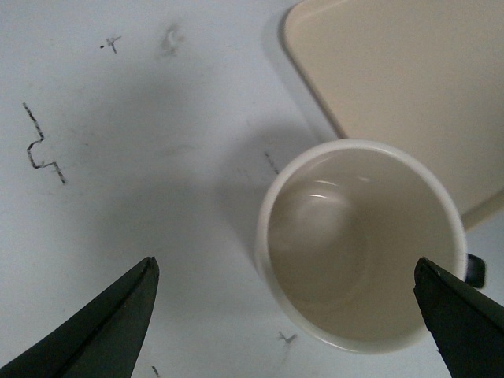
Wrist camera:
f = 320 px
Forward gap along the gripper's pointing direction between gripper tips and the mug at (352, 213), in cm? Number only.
11.2
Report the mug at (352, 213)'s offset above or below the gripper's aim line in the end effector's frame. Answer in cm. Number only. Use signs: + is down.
5.6
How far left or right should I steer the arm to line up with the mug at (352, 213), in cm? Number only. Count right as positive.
6.4
